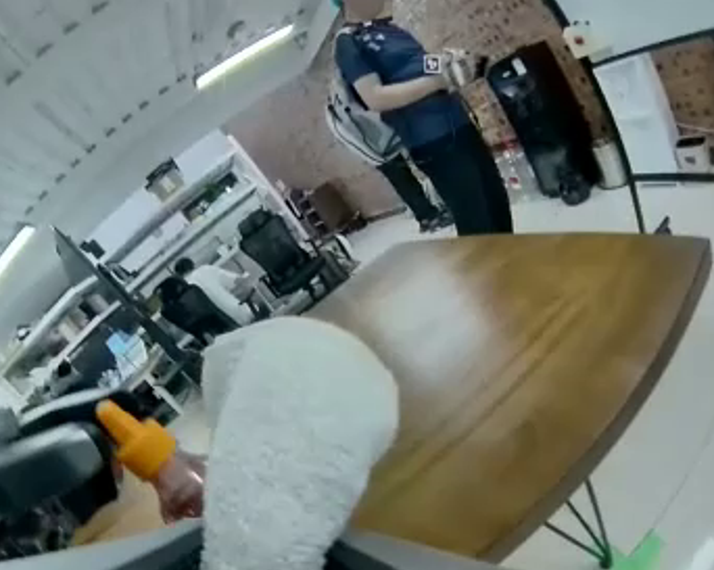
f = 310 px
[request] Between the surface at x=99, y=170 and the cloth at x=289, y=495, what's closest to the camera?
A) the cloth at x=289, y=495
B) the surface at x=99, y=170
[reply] A
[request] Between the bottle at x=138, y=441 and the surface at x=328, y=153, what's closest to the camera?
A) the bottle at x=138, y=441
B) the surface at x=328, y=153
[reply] A
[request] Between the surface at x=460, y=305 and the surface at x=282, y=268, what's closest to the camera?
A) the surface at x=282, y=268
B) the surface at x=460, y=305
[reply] B
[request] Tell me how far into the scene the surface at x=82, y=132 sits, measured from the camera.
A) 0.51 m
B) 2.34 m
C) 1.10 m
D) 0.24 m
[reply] B
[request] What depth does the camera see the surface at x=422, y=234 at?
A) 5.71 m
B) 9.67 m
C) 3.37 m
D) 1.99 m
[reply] C
